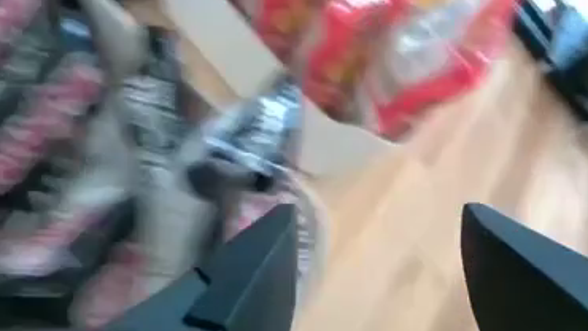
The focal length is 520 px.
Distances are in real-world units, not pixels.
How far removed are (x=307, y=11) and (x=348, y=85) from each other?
0.054 metres

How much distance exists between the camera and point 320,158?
354mm

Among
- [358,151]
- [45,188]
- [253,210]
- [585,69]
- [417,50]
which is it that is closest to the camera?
[45,188]

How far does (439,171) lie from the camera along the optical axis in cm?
46.4

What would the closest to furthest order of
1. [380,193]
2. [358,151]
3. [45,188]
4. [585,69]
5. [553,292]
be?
1. [553,292]
2. [45,188]
3. [358,151]
4. [380,193]
5. [585,69]

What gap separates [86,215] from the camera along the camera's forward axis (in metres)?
0.170

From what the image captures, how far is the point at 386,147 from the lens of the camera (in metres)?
0.320

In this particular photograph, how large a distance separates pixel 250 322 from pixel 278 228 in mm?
25

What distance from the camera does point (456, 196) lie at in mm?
465

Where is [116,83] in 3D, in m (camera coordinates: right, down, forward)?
(-0.071, -0.033, 0.211)

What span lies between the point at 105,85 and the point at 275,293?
15.6 centimetres

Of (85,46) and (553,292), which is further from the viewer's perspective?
(85,46)

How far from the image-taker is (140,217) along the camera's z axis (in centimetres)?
17.5

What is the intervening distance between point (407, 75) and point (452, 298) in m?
0.212

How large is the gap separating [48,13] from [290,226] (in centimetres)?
16.5

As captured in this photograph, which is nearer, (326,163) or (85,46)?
(85,46)

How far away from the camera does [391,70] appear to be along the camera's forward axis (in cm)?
29.1

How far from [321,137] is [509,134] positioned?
0.319m

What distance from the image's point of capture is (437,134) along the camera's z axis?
0.485 meters

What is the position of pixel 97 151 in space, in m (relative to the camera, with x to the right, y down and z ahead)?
(-0.069, -0.005, 0.186)

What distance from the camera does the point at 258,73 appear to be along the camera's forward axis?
0.336 m

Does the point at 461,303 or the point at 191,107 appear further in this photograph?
the point at 461,303

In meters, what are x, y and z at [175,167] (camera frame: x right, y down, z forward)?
(-0.043, 0.001, 0.193)
